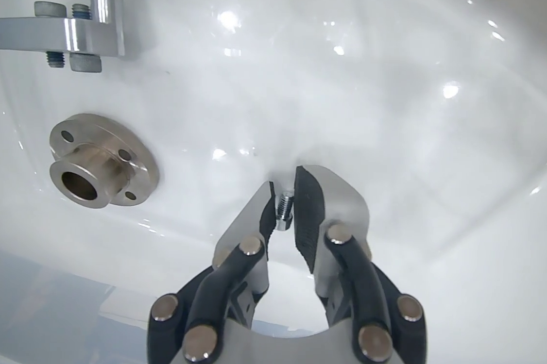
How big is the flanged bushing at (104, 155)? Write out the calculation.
True size ≈ 4.8 cm
Opposite edges: (104, 117), (104, 206)
Size in pixels = 206 − 117 = 89 px
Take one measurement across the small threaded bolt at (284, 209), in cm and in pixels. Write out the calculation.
True size ≈ 2.2 cm
Opposite edges: (283, 230), (285, 191)
Size in pixels = √((285 − 283)² + (230 − 191)²) = 39 px
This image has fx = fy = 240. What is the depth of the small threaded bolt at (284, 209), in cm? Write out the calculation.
Depth = focal length × true size / size in pixels = 240 × 2.2 / 39 = 13.5 cm
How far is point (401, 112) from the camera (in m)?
0.107
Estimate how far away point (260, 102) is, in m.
0.109
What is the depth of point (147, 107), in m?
0.116
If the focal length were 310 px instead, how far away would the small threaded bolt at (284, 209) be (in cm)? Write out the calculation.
Depth = focal length × true size / size in pixels = 310 × 2.2 / 39 = 17.5 cm
